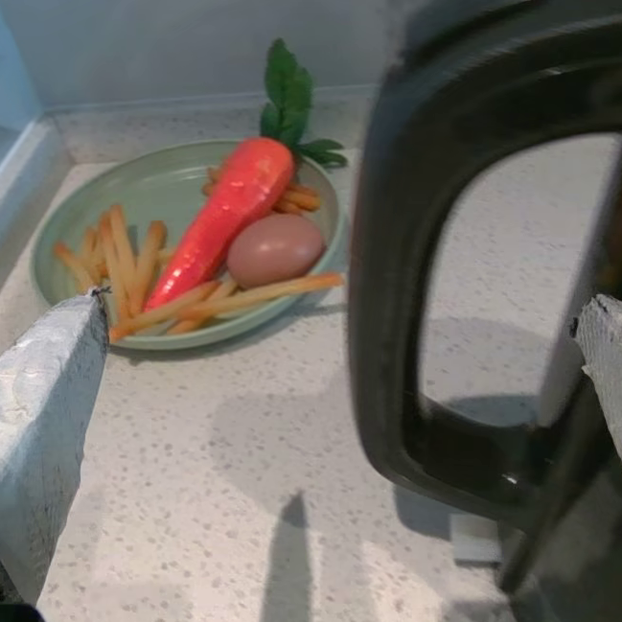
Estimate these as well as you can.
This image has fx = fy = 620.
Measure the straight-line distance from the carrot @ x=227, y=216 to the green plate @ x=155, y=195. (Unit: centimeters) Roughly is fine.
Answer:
I'd say 9cm.
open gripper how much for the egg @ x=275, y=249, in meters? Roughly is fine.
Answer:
I'd estimate 0.04m.
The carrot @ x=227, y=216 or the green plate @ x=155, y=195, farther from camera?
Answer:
the green plate
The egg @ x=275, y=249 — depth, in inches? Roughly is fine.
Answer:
14in from the camera.
